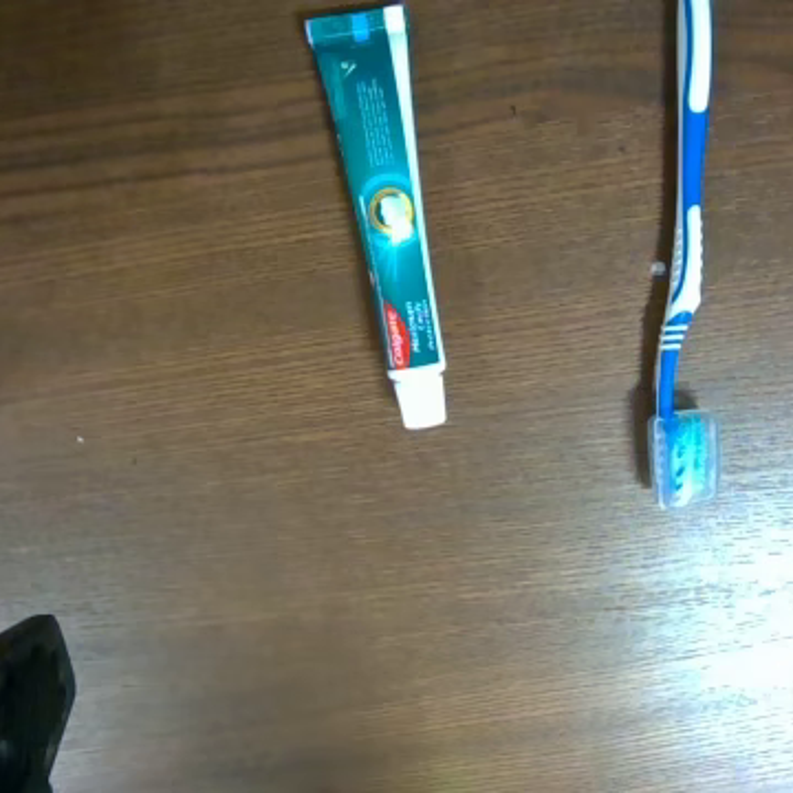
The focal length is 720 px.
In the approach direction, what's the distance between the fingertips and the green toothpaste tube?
20.1 centimeters.
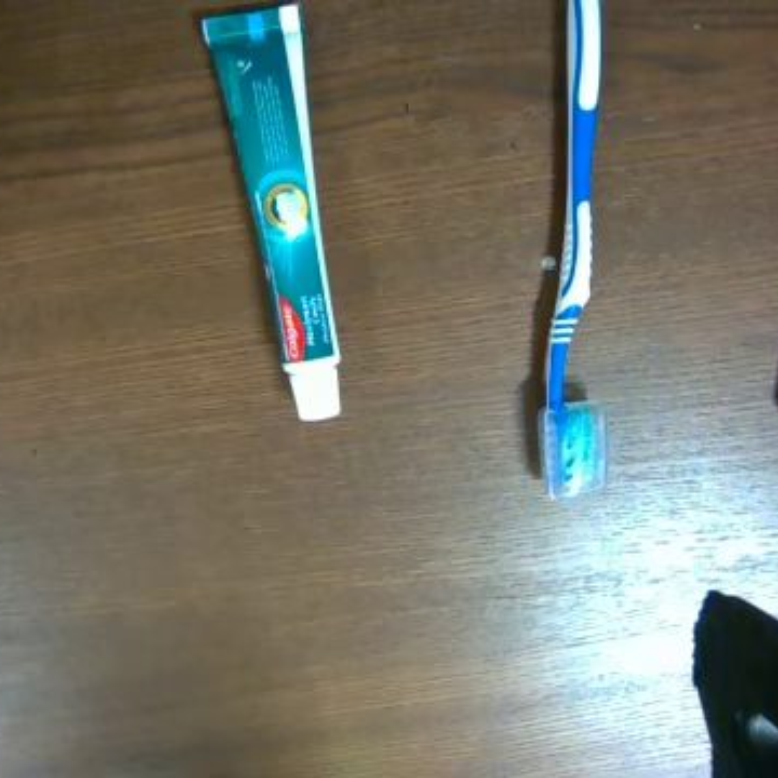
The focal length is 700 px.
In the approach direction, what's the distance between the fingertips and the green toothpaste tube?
20.1 centimeters.
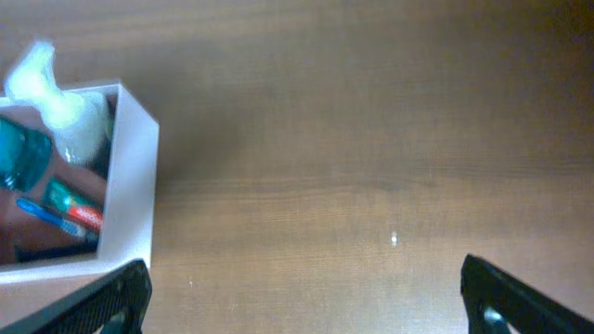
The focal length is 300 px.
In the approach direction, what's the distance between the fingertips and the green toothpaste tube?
24.4 centimeters.
